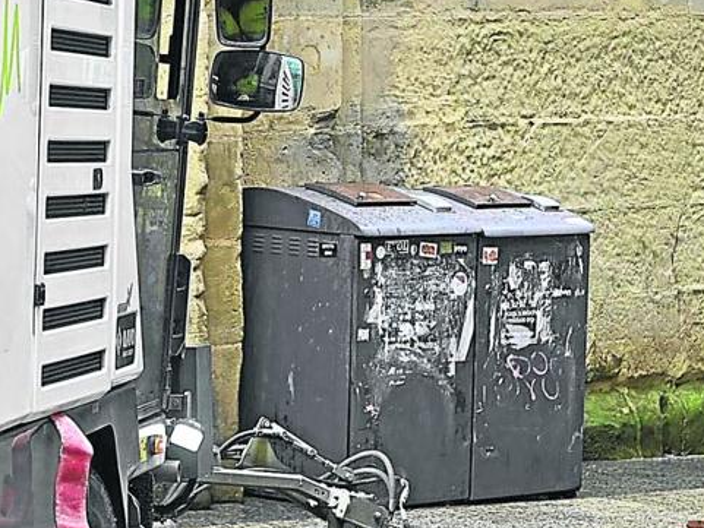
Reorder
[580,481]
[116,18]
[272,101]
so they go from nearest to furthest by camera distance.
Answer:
1. [116,18]
2. [272,101]
3. [580,481]

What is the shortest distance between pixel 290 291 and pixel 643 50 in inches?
187

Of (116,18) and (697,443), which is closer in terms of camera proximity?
(116,18)

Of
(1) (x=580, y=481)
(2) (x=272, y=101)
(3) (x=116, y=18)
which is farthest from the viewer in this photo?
(1) (x=580, y=481)

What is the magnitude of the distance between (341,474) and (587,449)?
371 inches

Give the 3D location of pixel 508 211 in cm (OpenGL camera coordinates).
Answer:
(67, 22, -2390)

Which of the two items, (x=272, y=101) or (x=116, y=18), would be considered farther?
(x=272, y=101)

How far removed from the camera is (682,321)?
91.2 feet

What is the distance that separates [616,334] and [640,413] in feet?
1.31

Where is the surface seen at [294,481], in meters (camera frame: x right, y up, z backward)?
(-0.17, -0.66, -16.84)

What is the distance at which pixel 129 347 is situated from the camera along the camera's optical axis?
1364 centimetres

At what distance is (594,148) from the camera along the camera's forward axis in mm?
26939

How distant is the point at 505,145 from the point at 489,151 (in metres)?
0.14

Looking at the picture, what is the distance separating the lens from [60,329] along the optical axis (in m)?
12.3

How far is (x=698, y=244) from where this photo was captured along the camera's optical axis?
2795cm

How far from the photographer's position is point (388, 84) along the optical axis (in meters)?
25.2

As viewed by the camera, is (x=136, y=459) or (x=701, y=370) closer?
(x=136, y=459)

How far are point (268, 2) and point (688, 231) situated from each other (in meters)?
12.2

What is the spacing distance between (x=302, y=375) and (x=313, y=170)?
168 cm

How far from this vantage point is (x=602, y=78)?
26988 millimetres

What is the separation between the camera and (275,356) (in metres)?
23.2

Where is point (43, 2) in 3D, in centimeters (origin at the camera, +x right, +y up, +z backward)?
(-65, 55, -1179)

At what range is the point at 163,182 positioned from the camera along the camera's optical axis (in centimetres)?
1501
